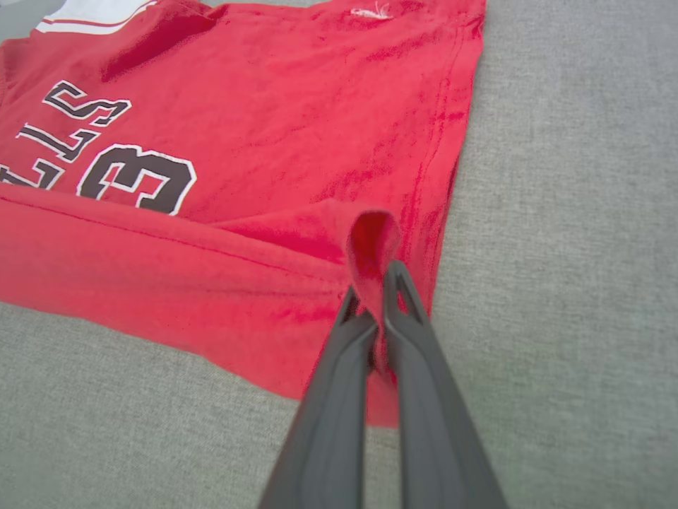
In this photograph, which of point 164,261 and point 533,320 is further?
point 164,261

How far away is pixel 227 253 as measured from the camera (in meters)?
0.160

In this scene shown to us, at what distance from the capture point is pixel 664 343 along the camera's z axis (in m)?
0.121

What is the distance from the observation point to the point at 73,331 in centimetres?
19.6

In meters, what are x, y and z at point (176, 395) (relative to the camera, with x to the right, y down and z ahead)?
(-0.075, 0.066, 0.169)

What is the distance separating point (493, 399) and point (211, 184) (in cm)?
17.9

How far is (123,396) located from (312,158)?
0.152 meters

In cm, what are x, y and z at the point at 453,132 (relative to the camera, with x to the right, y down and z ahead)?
(6.0, -6.4, 17.5)

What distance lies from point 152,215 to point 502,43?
0.222 meters

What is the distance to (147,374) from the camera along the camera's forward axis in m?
0.176

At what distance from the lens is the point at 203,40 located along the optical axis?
0.270m

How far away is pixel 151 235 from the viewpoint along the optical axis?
173 millimetres

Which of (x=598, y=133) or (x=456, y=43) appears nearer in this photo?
(x=598, y=133)

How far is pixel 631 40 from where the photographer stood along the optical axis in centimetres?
18.1

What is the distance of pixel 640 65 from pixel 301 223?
20.9cm

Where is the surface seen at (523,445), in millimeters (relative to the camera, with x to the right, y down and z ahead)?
(70, 73, 124)

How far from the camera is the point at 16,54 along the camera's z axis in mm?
326

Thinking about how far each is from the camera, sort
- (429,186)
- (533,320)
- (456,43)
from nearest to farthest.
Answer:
(533,320), (429,186), (456,43)

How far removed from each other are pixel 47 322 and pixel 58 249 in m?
0.047

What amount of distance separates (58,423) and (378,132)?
221mm

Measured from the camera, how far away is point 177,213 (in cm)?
20.0

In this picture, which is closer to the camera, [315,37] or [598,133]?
[598,133]

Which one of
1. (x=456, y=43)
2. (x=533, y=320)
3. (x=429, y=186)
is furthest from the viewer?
(x=456, y=43)
